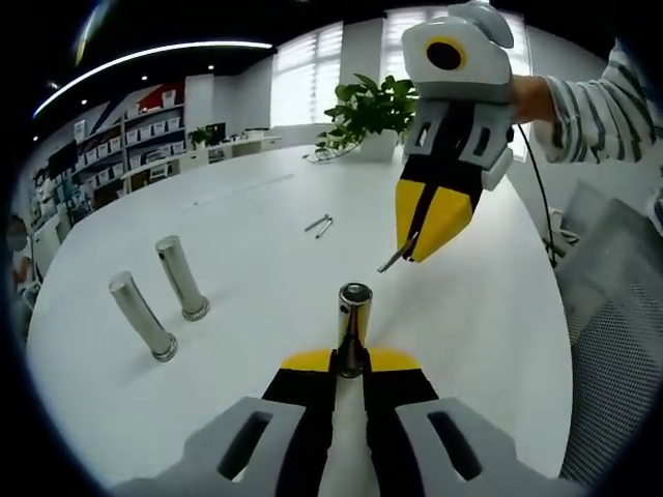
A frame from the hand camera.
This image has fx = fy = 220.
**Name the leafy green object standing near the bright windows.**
It is a potted plant.

**the pin at (352, 309) vs point (297, 178), which is further away**
point (297, 178)

**How far into the scene is point (517, 154), counting from the camera, in centimetres?**
158.3

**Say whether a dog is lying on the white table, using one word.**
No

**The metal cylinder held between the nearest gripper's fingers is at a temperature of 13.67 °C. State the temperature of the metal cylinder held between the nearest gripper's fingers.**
The metal cylinder is at 13.67 °C.

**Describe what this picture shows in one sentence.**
Two grippers with yellow and black fingers work over a white table, one holding a shiny metal cylinder and the other a thin metal piece, with more metal parts lying around and shelves in the background.

**Given 11 cm, is point (534, 258) nearer the camera than that? Reply YES or NO.**
NO

